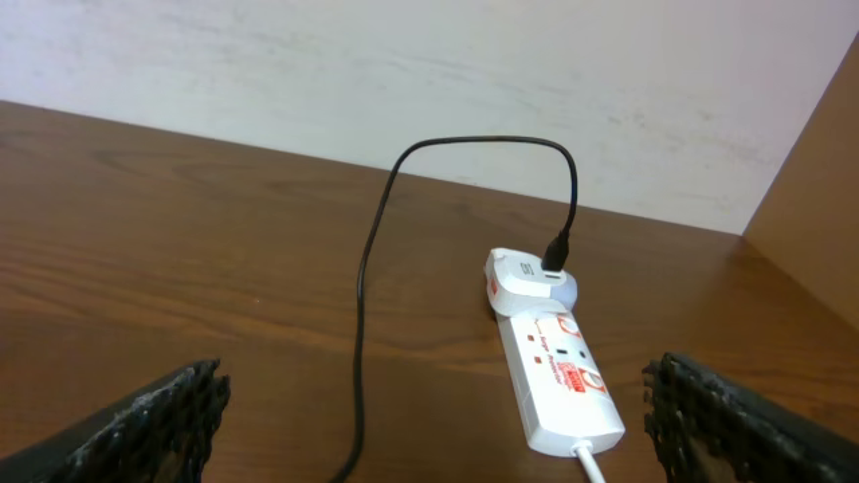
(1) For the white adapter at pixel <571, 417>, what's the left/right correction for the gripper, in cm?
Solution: 9.1 cm right
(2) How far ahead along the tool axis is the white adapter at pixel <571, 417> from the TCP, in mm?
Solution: 130 mm
